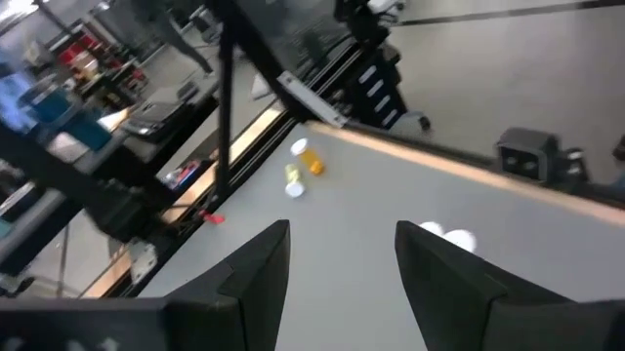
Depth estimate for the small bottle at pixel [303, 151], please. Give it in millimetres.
Depth: 483 mm.

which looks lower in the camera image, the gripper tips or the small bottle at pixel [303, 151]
In the camera image, the gripper tips appear lower than the small bottle at pixel [303, 151].

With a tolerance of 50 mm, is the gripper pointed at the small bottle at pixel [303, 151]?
nope

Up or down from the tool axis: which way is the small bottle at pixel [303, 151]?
Move down.

